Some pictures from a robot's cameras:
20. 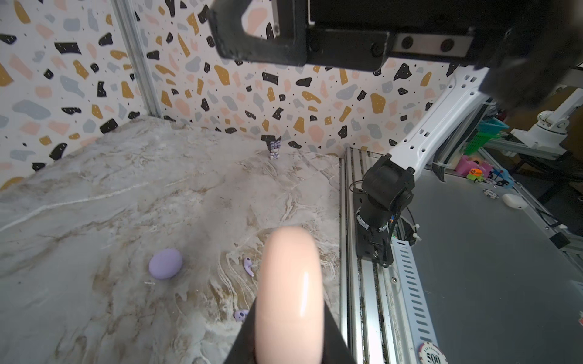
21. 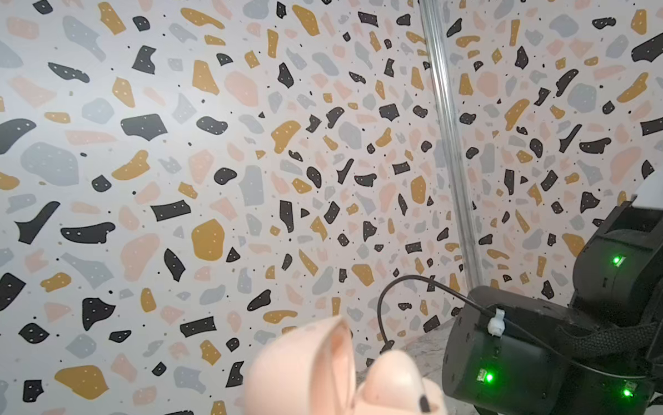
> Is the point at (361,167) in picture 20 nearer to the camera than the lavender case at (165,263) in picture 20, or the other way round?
Pretty sure it's the lavender case at (165,263) in picture 20.
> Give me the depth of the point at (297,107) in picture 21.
Roughly 31.0 in from the viewpoint.
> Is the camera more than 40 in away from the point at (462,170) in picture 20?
no
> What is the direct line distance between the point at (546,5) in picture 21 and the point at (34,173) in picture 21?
Somewhere around 35.8 in.
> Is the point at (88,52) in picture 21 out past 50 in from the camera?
no
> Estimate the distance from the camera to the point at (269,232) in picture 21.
It's about 29.1 in away.
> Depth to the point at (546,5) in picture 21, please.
29.7 in or so.
